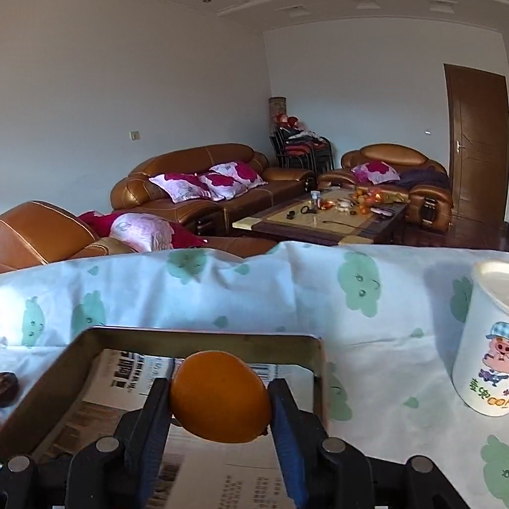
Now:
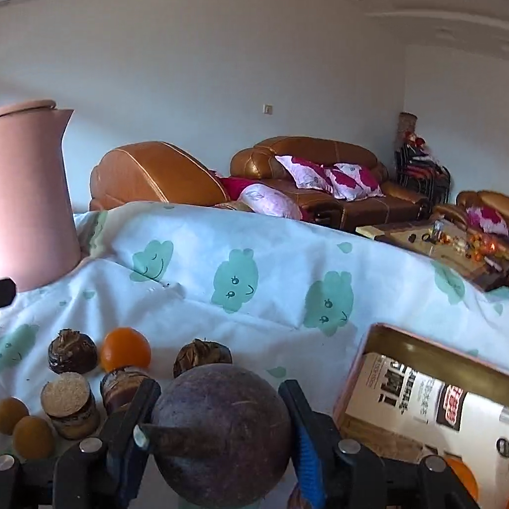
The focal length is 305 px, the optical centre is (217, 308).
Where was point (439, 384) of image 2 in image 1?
[168, 360]
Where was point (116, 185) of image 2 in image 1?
[4, 254]
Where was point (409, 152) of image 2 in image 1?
[284, 134]
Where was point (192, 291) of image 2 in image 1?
[11, 339]
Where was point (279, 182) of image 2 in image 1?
[158, 202]
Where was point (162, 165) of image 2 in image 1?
[34, 225]
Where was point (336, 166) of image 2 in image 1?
[212, 169]
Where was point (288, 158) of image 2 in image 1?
[162, 177]
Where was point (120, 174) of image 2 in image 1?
[3, 242]
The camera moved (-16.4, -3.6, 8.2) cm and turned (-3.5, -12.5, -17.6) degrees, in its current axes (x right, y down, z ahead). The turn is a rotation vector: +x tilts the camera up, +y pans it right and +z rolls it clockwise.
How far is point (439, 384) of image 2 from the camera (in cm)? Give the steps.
Same point in image 1: (168, 360)
Lens distortion: too large to triangulate
Depth ≈ 18.0 cm
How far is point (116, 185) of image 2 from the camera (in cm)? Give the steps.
Same point in image 1: (4, 254)
Lens distortion: too large to triangulate
Depth ≈ 138.8 cm
